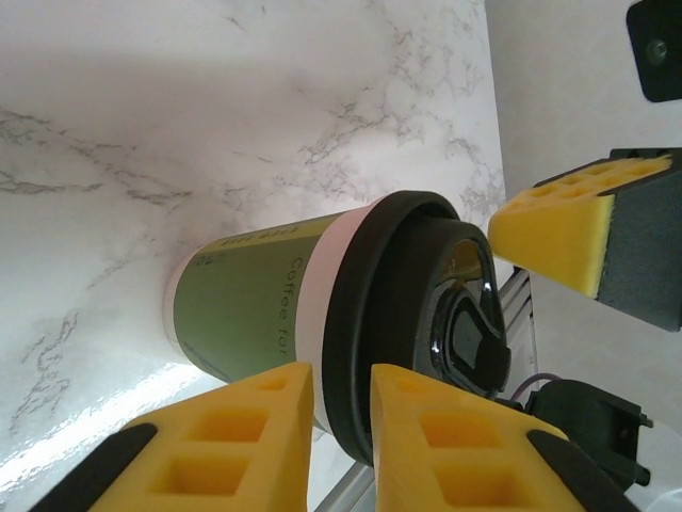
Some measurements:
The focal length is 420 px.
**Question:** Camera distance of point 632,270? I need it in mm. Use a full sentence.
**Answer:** The camera sees point 632,270 at a depth of 137 mm.

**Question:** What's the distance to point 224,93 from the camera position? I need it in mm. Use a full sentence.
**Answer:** The camera sees point 224,93 at a depth of 209 mm.

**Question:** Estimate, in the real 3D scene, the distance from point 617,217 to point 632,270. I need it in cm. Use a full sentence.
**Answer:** The real-world distance between point 617,217 and point 632,270 is approximately 1.9 cm.

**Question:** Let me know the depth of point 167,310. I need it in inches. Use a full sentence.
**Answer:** The depth of point 167,310 is 7.1 in.

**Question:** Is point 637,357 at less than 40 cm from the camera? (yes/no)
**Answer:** No

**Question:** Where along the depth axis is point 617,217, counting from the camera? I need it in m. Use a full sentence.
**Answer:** From the lens, point 617,217 is about 0.132 m away.

